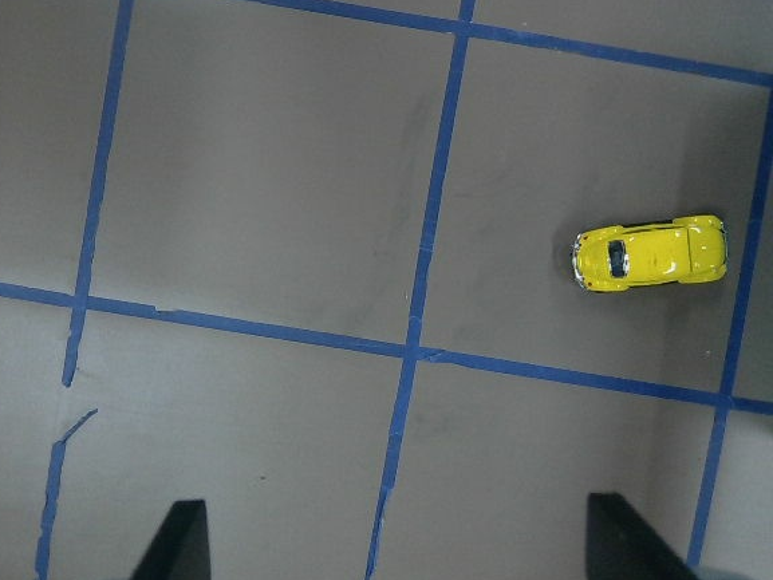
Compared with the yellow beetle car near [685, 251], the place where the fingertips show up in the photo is lower.
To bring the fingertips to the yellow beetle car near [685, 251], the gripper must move 220 mm right, 57 mm up and 272 mm forward.
